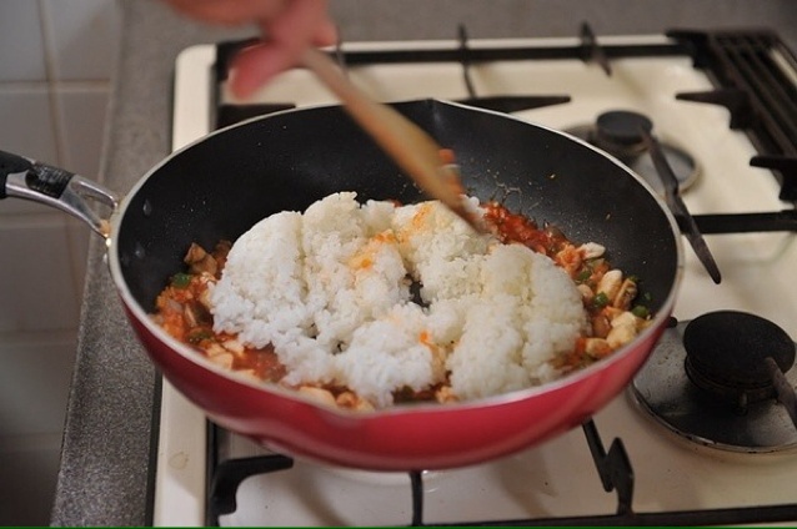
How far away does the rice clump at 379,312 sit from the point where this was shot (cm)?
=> 80 centimeters or so.
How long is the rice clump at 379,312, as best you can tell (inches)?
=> I'd guess 8 inches.
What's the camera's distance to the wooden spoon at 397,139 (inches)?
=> It's about 30 inches away.
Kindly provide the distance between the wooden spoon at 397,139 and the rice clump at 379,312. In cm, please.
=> Best guess: 10 centimeters.
